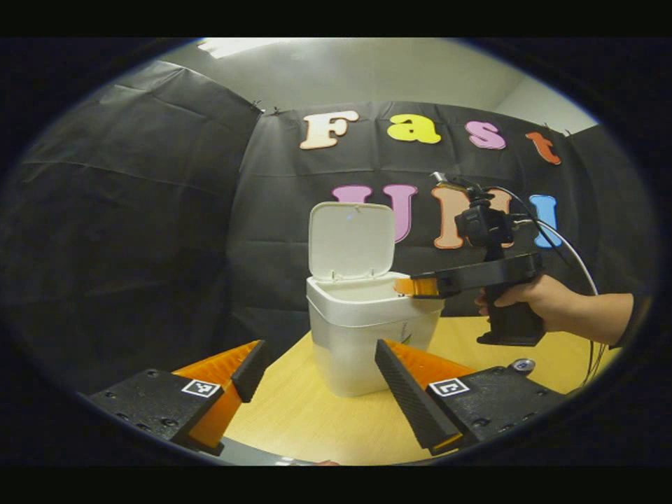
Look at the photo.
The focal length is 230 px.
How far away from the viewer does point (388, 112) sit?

835 mm.

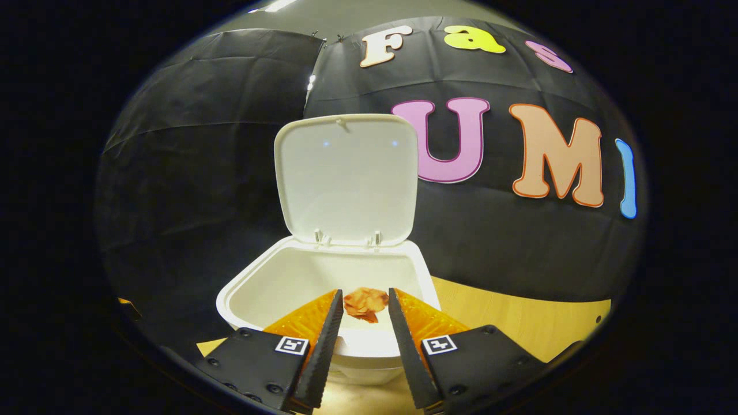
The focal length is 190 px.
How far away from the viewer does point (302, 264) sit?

288 mm.

